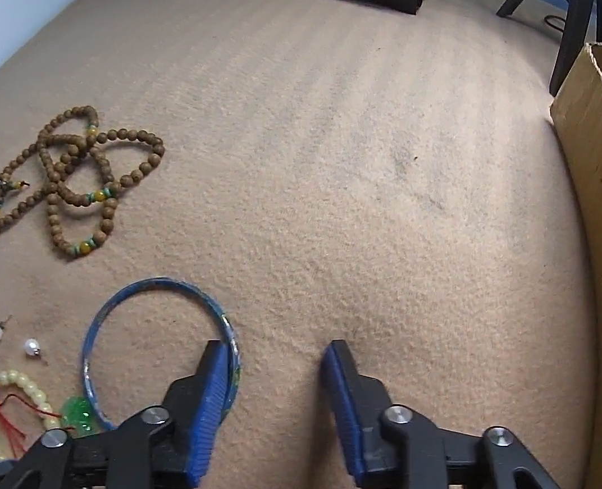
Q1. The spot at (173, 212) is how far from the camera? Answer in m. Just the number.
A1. 0.150

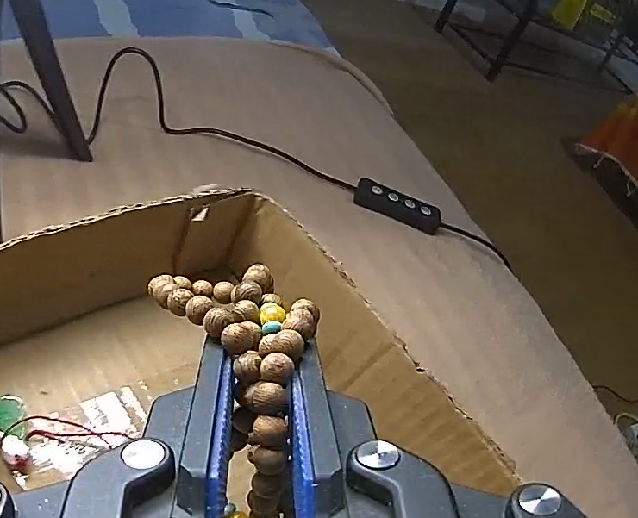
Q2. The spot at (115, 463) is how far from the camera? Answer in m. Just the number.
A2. 0.074

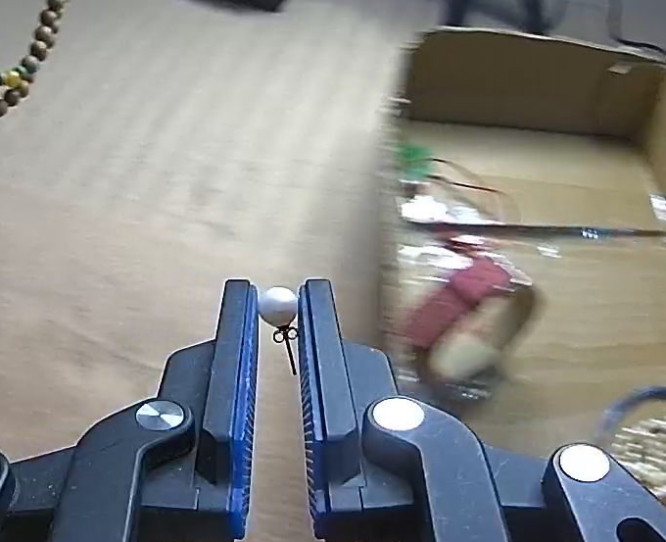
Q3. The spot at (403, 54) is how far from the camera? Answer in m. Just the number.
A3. 0.282

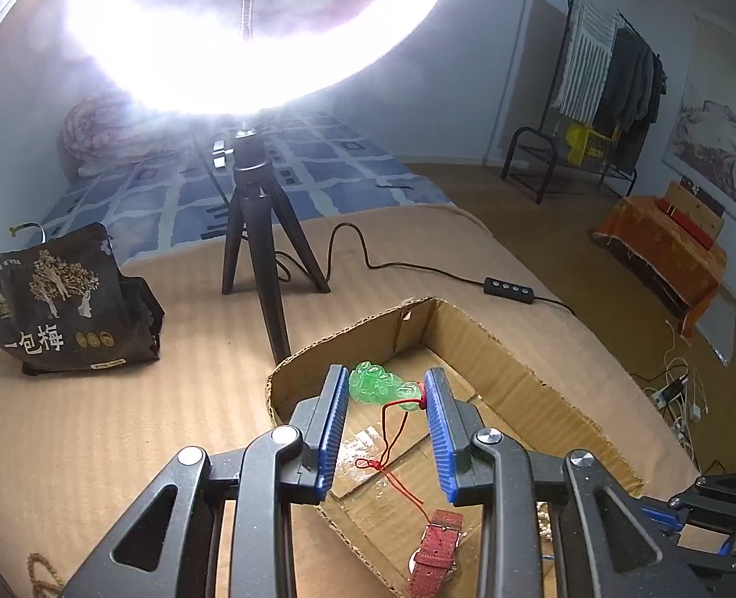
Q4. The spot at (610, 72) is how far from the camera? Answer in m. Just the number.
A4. 1.118

